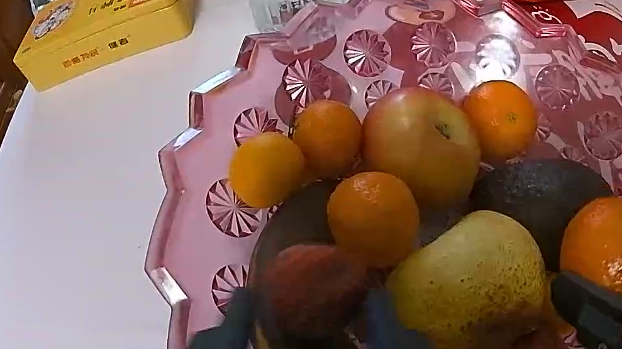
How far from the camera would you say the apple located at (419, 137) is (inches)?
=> about 6.6 in
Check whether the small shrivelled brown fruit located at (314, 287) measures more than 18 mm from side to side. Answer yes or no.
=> yes
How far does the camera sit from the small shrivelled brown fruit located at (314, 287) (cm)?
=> about 10.9 cm
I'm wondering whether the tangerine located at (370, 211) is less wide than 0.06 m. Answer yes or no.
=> yes
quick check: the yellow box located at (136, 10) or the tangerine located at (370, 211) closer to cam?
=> the tangerine
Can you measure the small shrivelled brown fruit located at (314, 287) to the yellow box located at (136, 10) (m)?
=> about 0.295 m
